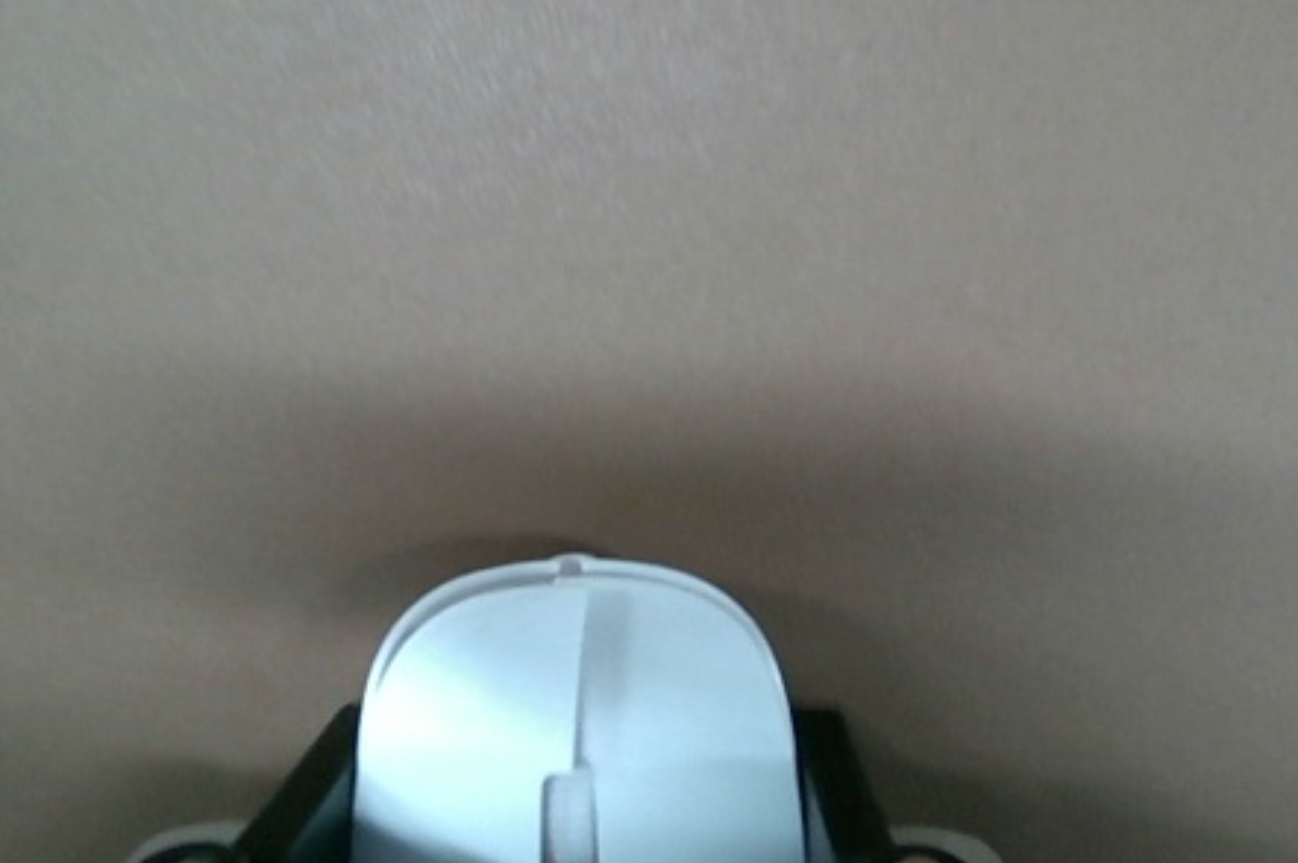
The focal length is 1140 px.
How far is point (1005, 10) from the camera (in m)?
0.151
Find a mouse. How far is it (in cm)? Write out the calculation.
Position in the image: (579, 805)
Edge pixels: (356, 791), (797, 791)
Size in pixels = 797 - 356 = 441 px
Physical size ≈ 5.0 cm
Distance = focal length * physical size / size in pixels = 1140 * 5.0 / 441 = 12.9 cm
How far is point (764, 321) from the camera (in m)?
0.154
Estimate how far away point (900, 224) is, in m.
0.153
